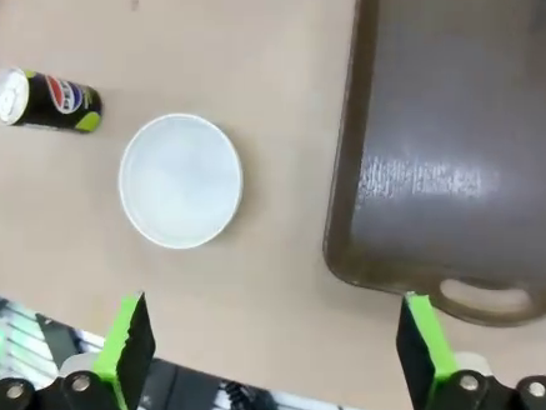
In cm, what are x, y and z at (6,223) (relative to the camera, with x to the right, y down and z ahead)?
(-32.0, 2.5, 48.2)

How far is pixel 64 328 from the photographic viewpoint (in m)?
0.62

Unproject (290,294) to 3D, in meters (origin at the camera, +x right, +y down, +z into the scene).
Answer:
(0.016, 0.080, 0.399)

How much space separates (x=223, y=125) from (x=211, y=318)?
0.591 ft

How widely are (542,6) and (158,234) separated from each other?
1.310 ft

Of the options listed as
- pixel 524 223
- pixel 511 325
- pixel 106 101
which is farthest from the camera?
pixel 106 101

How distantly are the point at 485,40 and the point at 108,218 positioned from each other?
395 mm

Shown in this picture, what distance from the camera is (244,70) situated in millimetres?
399

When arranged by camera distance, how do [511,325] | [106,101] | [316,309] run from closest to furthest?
[511,325] → [316,309] → [106,101]

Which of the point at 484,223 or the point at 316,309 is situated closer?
the point at 484,223

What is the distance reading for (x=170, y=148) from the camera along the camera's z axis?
40.9 centimetres

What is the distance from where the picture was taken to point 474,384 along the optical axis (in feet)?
0.31

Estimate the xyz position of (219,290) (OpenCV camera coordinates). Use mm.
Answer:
(-50, 80, 415)

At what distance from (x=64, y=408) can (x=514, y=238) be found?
0.35m

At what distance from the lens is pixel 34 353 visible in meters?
0.66

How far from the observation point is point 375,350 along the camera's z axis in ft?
1.25

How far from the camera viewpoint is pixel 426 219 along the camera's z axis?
362 millimetres

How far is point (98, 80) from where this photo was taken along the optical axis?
44.0 cm

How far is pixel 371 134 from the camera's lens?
37.0cm

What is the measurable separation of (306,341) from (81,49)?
38.0 cm

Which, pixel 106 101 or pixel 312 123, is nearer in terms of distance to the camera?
pixel 312 123

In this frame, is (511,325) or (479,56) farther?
(479,56)

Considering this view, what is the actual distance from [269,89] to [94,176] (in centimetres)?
20.3
